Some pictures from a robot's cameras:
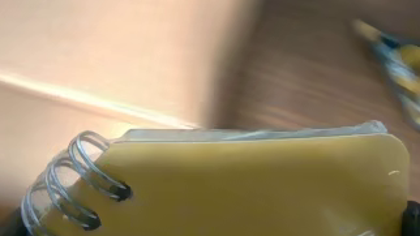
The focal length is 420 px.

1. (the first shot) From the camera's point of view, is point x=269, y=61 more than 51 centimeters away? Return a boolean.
False
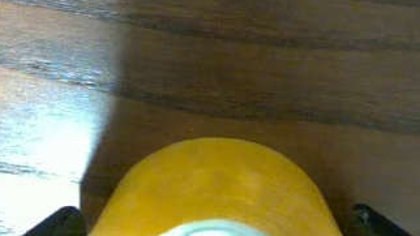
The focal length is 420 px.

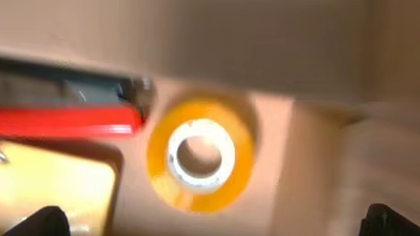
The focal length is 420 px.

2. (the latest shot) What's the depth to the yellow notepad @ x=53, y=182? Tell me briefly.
That's 23 centimeters.
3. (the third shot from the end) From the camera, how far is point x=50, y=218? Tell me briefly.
Its depth is about 8 centimeters.
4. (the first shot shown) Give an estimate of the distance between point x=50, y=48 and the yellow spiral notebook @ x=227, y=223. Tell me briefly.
About 15 centimeters, straight-line.
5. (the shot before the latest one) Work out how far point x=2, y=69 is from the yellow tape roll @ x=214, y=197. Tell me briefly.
I'd say 6 centimeters.
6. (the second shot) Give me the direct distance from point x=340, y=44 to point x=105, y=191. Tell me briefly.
Around 6 centimeters.
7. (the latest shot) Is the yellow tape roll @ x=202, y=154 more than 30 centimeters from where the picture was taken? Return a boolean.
False
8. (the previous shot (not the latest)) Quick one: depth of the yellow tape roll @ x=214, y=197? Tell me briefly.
8 centimeters or so.
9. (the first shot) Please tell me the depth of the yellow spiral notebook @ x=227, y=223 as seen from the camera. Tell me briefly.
The depth is 8 centimeters.
